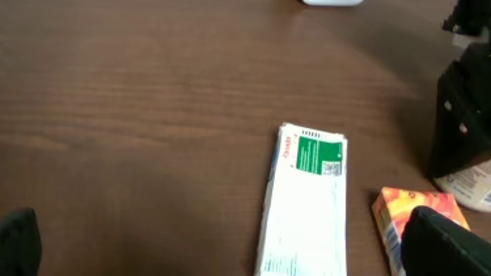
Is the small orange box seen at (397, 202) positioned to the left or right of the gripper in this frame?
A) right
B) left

A

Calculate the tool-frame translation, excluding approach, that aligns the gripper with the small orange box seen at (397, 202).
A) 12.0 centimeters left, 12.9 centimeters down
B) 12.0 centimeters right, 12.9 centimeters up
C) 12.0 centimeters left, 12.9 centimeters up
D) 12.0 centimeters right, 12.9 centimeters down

D

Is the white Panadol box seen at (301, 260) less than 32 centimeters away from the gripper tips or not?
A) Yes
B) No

A

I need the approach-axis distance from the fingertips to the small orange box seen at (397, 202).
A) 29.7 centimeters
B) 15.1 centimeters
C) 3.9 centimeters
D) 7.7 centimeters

B

